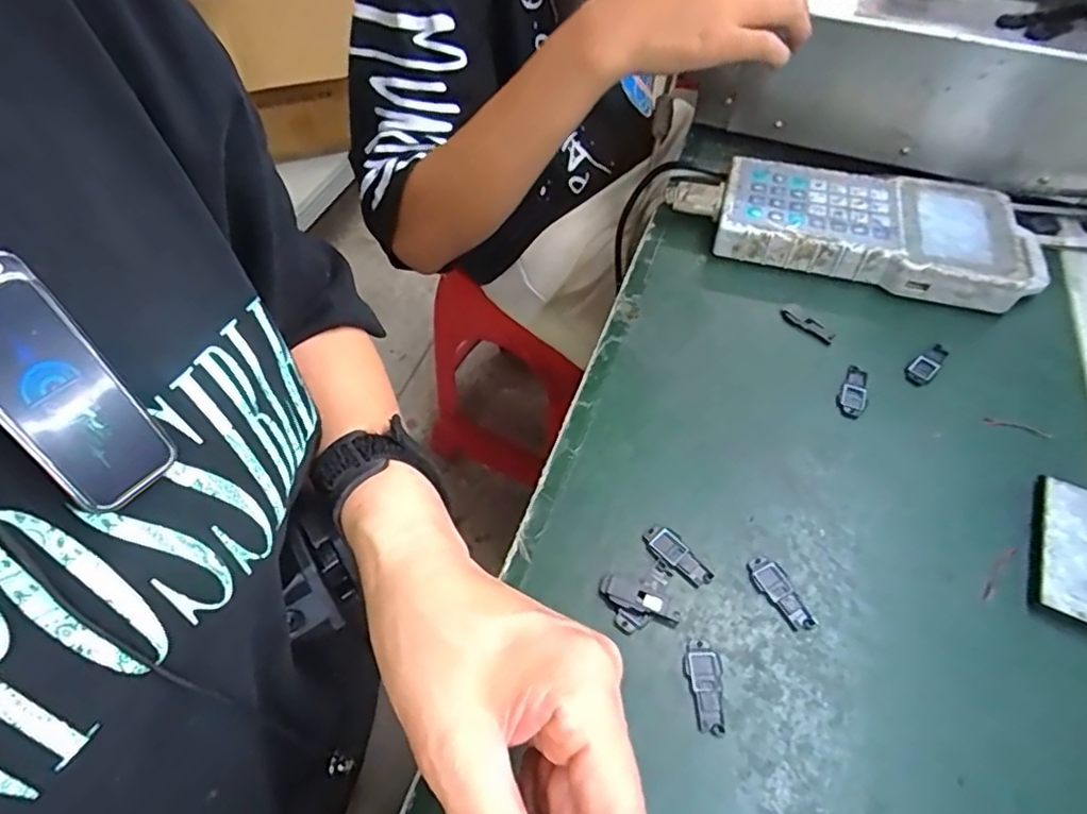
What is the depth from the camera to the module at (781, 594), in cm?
31.4
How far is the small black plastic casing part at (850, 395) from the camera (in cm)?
39.0
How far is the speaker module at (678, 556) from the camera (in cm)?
32.6
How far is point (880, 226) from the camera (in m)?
0.444
